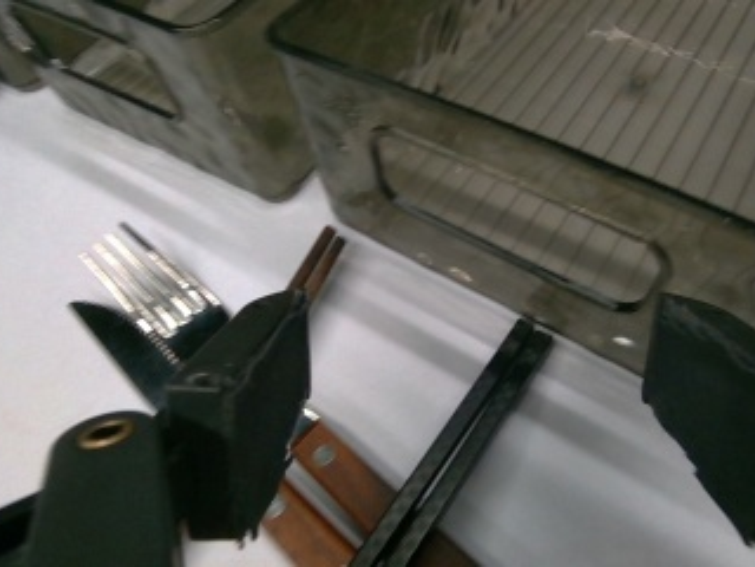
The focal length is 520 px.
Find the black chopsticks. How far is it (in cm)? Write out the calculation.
Location: (463, 440)
Endpoints: (434, 439), (473, 466)
Size in the image = sqrt((473 - 434)**2 + (466 - 439)**2) = 47 px
Physical size ~ 1.3 cm
Distance = focal length * physical size / size in the image = 520 * 1.3 / 47 = 14.4 cm
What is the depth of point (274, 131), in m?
0.186
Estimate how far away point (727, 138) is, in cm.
20.7
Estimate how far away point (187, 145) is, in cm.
20.7
